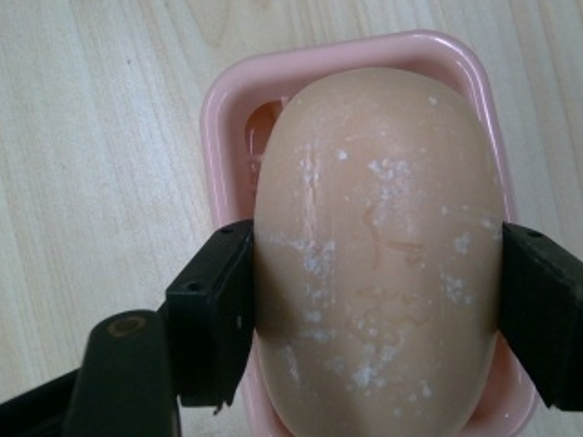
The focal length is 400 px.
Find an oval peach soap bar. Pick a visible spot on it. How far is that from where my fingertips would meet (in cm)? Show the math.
Where the fingertips would meet: at (367, 240), depth ≈ 11.2 cm
Oval peach soap bar: at (381, 198), depth ≈ 7.0 cm
Ahead = object depth − fingertip depth = 7.0 − 11.2 = -4.2 cm
Right of the fingertips ≈ -0.1 cm
Down from the fingertips ≈ -1.0 cm
Straight-line distance = √(ahead² + right² + down²) = √((-4.2)² + (-0.1)² + (-1.0)²) = 4.3 cm
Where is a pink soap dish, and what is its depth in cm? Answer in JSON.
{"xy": [251, 92], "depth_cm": 11.4}
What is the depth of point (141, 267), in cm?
14.4
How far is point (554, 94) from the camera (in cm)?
14.7
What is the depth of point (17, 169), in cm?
14.5
